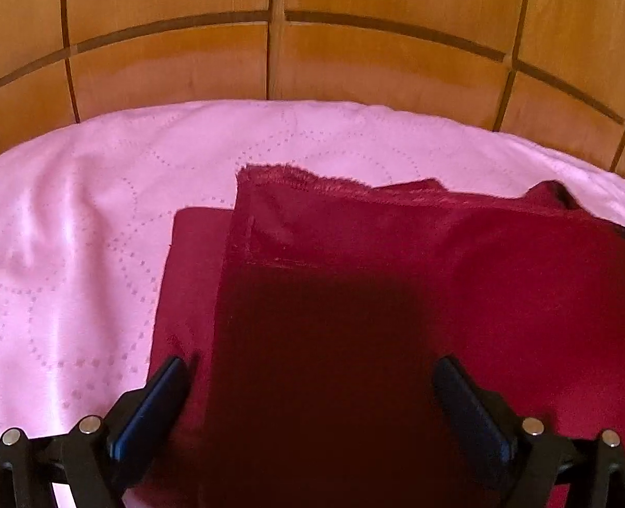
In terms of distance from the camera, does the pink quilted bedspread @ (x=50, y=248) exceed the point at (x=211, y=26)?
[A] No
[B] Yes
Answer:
A
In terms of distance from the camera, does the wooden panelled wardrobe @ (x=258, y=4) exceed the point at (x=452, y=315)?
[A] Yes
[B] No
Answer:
A
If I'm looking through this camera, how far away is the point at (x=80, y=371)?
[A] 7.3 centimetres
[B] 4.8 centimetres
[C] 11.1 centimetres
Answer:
C
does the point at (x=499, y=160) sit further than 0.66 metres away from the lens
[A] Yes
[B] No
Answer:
B
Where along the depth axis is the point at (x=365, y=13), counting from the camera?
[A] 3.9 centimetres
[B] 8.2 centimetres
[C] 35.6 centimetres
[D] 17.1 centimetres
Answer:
C
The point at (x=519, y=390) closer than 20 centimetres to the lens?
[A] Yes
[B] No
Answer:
A
